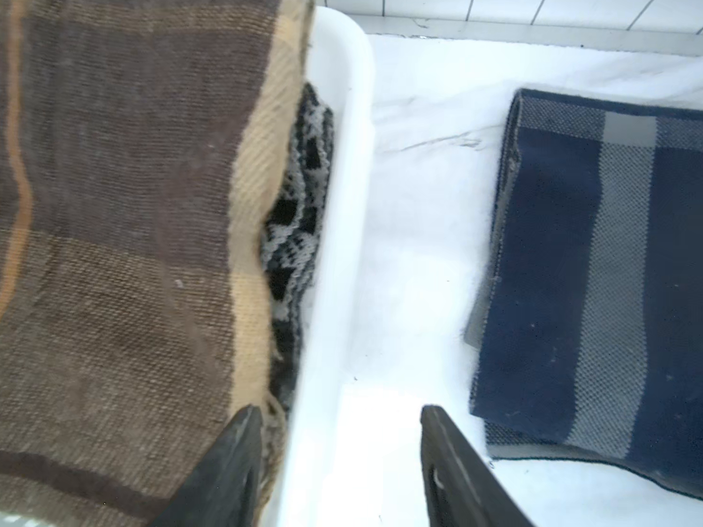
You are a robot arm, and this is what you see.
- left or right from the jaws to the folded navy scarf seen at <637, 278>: Right
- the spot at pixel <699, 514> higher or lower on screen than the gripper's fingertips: Lower
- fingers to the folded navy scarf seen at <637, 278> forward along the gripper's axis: 107mm
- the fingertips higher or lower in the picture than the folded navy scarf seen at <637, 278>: Lower
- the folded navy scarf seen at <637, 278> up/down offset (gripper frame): Down by 20mm
